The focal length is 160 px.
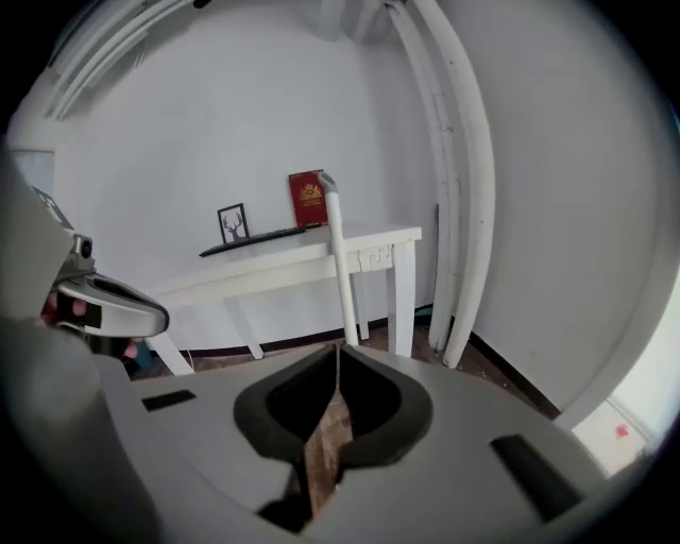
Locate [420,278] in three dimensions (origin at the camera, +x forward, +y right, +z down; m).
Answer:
(1.025, 0.538, 0.071)

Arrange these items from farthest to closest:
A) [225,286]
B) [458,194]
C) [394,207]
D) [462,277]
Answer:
[394,207], [462,277], [458,194], [225,286]

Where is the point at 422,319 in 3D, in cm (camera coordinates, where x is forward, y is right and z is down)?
(101.6, 56.3, 35.3)

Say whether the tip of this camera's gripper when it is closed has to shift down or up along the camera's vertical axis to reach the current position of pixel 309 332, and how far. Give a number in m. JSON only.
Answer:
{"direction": "down", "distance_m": 0.365}

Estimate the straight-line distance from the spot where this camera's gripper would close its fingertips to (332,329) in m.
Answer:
0.99

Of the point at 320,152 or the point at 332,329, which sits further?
the point at 332,329

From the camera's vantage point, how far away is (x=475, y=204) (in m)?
0.42

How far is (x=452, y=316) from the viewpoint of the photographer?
2.433 feet

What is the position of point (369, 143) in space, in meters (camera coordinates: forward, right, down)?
(0.724, 0.150, -0.666)

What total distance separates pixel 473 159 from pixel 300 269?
62.5 centimetres

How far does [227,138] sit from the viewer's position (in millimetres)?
586

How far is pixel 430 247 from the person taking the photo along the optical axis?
0.97 m

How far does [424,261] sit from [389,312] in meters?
0.74

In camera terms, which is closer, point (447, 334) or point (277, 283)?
point (277, 283)

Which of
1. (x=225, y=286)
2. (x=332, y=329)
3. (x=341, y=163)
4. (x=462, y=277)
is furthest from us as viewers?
(x=332, y=329)

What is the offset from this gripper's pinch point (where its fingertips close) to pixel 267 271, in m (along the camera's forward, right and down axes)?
(0.178, -0.131, -0.047)

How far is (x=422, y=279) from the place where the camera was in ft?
3.38

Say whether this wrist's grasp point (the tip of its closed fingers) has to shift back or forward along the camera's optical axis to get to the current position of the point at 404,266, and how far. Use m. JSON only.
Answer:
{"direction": "forward", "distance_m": 0.217}

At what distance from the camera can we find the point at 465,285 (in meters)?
0.54

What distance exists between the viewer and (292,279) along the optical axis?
0.30 metres

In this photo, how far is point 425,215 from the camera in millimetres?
896

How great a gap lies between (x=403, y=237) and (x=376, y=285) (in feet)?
2.31

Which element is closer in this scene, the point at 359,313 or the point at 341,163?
the point at 341,163

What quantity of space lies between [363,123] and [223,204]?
0.86 m

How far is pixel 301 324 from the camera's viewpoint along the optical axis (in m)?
0.98

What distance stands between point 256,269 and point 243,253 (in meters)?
0.12

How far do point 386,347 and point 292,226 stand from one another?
89.0cm
